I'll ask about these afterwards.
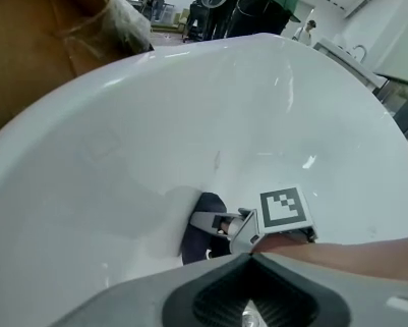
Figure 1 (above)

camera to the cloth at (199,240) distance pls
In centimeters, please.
23.8 cm
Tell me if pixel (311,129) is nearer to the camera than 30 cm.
no
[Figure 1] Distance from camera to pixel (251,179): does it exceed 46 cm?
yes
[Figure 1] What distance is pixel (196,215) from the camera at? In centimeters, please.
25.9 cm
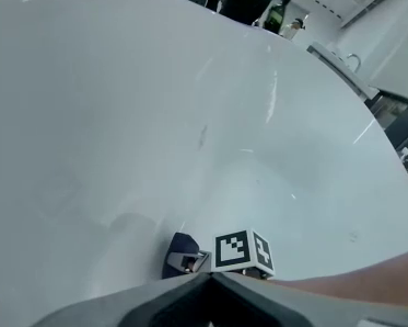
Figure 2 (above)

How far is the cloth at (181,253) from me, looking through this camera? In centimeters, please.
27.4 cm
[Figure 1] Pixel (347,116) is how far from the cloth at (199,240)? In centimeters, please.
81.8 cm
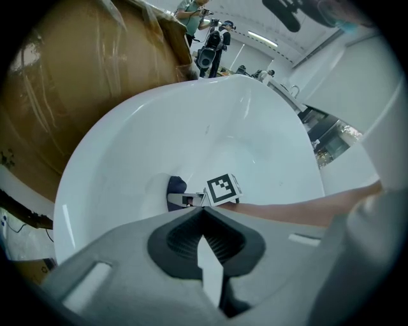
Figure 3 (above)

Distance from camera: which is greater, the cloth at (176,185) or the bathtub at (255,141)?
the bathtub
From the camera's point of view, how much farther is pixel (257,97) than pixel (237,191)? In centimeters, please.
50.2 cm
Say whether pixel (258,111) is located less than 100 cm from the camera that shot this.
yes
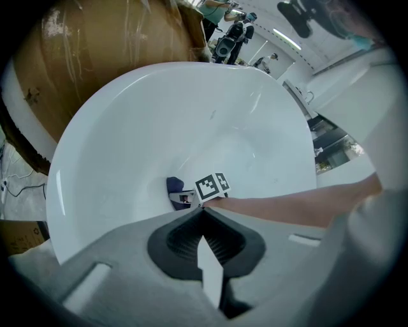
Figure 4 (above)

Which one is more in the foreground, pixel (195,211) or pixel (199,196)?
pixel (195,211)
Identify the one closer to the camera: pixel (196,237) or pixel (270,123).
pixel (196,237)
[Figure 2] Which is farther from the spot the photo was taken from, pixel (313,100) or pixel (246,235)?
pixel (313,100)
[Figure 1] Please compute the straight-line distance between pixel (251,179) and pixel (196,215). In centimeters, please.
41.5 cm
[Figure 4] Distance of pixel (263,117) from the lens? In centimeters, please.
71.8 cm
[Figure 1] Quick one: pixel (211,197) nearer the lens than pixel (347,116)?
yes
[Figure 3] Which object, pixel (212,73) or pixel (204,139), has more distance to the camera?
pixel (212,73)
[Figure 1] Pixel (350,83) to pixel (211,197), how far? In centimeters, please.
88.1 cm
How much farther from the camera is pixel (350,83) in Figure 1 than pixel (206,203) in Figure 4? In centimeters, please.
27.1 cm
